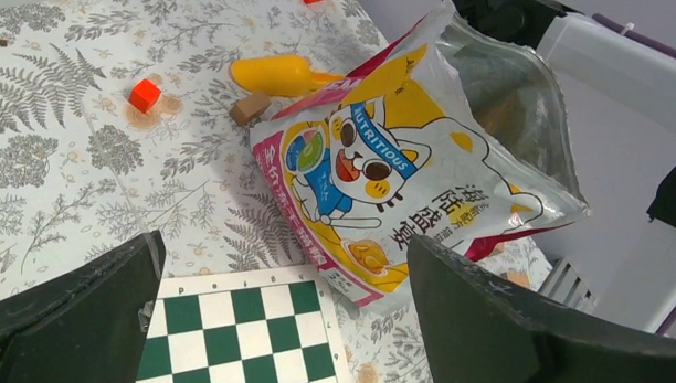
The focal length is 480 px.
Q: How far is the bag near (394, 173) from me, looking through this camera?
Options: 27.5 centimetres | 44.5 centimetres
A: 44.5 centimetres
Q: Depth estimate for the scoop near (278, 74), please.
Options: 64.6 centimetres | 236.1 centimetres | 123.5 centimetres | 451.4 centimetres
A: 64.6 centimetres
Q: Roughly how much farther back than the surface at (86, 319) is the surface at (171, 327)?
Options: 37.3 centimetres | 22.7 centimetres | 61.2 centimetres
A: 37.3 centimetres
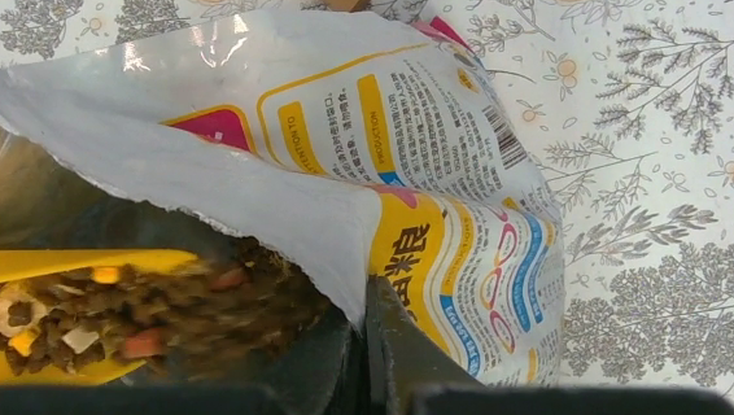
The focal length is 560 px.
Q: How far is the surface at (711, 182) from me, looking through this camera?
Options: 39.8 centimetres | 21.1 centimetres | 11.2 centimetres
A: 39.8 centimetres
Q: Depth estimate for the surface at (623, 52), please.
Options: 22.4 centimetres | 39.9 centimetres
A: 39.9 centimetres
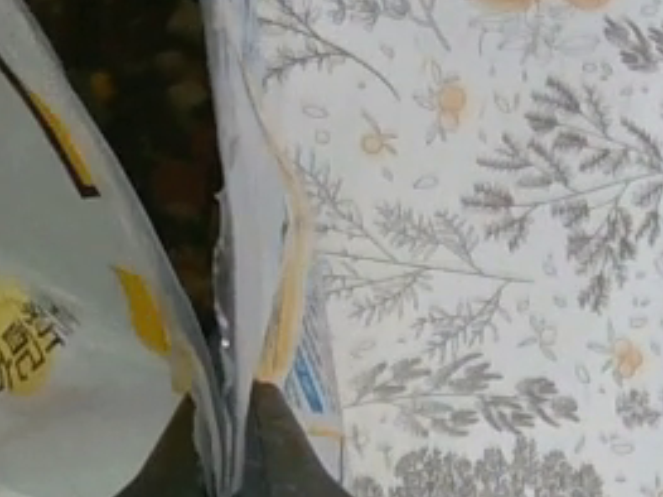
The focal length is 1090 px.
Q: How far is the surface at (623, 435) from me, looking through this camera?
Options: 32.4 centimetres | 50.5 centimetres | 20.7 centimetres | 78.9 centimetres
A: 50.5 centimetres
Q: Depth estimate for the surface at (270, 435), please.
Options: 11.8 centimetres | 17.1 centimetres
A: 11.8 centimetres
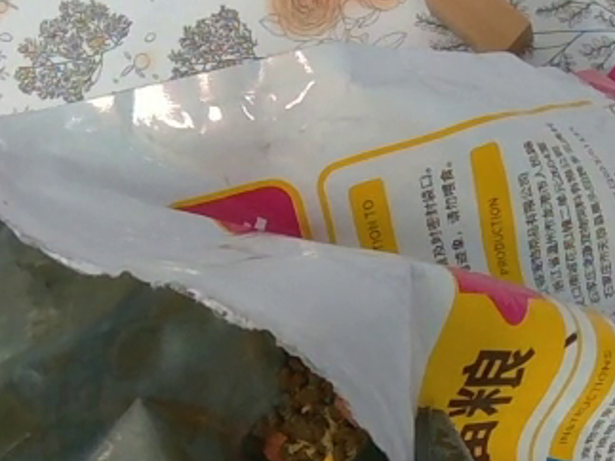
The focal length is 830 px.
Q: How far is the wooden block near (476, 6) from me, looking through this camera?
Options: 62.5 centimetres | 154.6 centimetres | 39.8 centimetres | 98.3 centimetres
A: 39.8 centimetres
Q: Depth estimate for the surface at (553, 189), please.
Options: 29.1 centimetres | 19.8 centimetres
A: 19.8 centimetres
